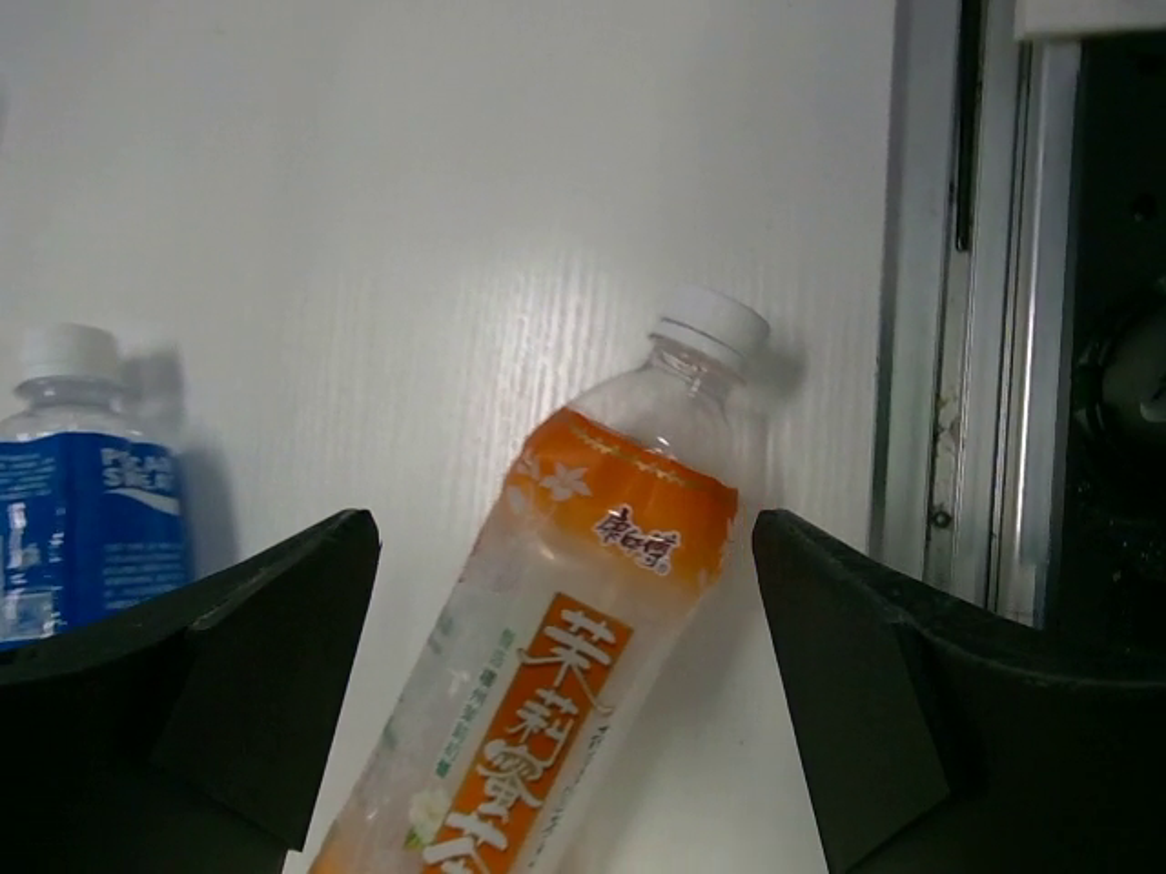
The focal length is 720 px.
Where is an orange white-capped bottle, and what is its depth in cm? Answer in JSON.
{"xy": [593, 565], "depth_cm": 16.9}
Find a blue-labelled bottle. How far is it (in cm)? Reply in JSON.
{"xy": [92, 496], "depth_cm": 22.7}
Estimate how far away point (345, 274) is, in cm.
26.5
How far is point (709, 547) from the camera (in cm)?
17.3
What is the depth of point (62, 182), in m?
0.303
